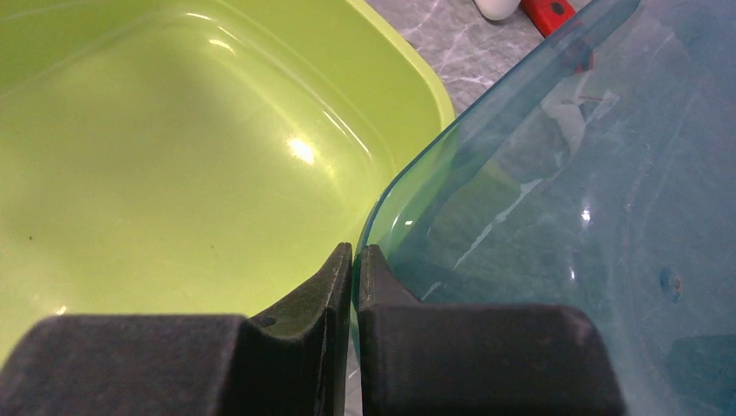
3D distance between point (700, 263) and point (255, 179) (inches) = 12.8
estimated 3D distance, point (628, 141) to point (243, 296) (inches) = 12.4
depth reading for point (19, 107) (inches) = 9.8
point (255, 179) z distance from camera (inches) = 9.9
